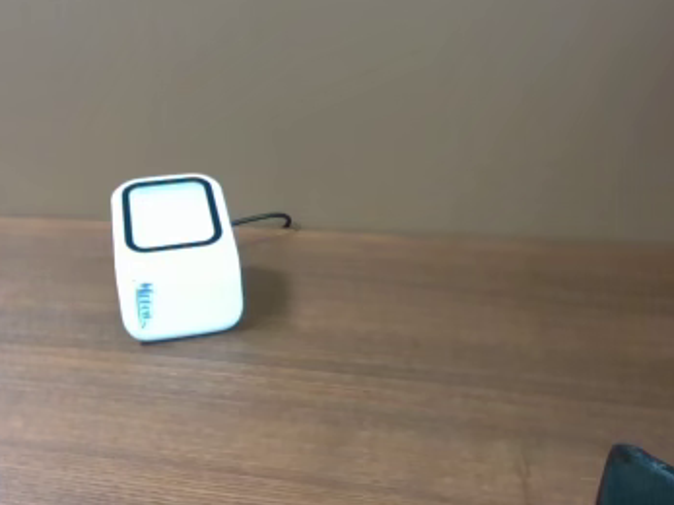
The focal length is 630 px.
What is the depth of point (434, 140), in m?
0.597
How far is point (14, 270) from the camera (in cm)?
58.6
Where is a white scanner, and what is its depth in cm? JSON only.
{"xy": [177, 263], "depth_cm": 46.3}
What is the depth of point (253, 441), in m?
0.377
